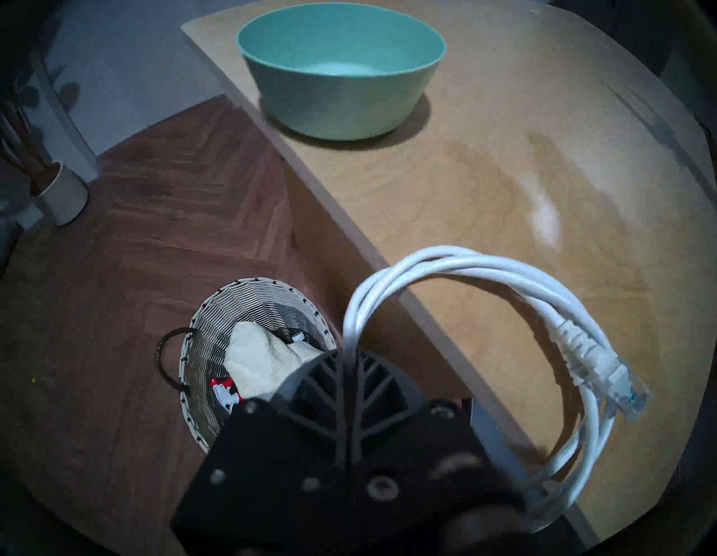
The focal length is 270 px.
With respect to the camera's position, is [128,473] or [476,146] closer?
[476,146]

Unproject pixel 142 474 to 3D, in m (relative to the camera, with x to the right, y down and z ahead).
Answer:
(-0.607, 0.570, 0.623)

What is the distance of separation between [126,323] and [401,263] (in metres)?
1.05

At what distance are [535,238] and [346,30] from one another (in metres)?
0.19

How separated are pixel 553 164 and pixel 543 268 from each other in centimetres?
9.2

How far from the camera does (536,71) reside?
24.1 centimetres

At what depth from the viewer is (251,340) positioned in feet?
1.97

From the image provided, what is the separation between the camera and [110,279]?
87.0cm

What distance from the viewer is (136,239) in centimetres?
94.8

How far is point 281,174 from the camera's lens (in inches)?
44.37

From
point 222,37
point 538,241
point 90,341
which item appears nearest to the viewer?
point 538,241

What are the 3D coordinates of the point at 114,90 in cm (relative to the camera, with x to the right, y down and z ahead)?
(-114.4, -88.7, 99.8)

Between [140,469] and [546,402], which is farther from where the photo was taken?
[140,469]

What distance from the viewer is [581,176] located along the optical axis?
167mm

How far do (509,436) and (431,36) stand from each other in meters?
0.22

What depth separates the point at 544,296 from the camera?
101 mm

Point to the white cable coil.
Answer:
[504, 279]

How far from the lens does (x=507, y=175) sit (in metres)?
0.16
